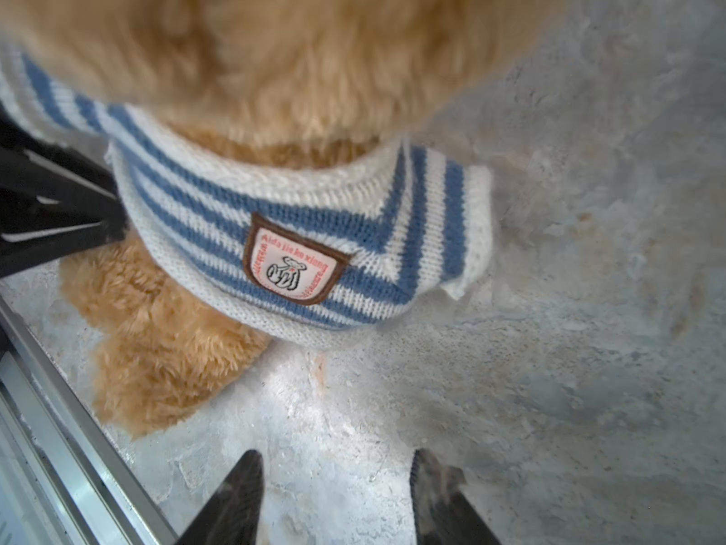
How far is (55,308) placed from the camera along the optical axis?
0.784ft

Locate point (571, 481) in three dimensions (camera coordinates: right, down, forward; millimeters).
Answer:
(89, 84, 136)

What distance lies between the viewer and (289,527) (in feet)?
0.520

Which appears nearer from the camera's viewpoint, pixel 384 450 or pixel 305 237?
pixel 305 237

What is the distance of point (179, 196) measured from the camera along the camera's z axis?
0.082 metres

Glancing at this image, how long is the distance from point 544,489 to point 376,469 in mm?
74

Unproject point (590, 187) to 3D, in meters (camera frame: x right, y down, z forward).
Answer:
(0.103, -0.036, 0.156)

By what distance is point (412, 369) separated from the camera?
15.9cm

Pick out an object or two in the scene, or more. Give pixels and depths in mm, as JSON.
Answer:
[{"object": "badge", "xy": [292, 264], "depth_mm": 90}, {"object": "metal rail", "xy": [52, 377], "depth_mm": 227}]

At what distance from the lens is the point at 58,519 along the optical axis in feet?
0.650

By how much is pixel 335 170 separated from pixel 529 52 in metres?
0.160

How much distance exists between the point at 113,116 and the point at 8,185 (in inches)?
3.62

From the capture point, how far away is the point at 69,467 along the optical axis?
0.205 metres

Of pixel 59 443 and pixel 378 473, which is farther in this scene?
pixel 59 443

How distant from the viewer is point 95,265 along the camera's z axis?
0.162 meters

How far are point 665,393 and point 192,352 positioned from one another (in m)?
0.211

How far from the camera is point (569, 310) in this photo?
14.9 centimetres
